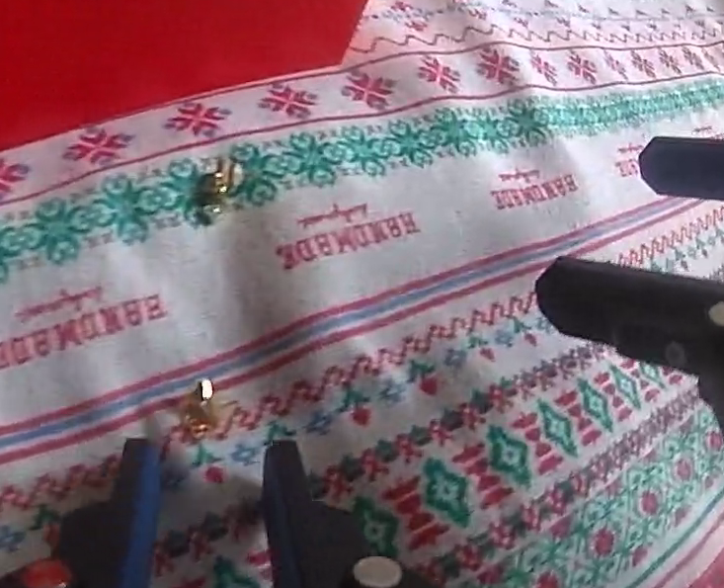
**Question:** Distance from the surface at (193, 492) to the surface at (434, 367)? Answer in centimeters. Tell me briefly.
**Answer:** It comes to 6.5 cm.

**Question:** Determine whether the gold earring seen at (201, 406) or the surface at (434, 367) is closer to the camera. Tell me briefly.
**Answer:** The gold earring seen at (201, 406) is in front.

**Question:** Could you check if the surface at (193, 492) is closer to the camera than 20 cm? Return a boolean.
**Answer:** True

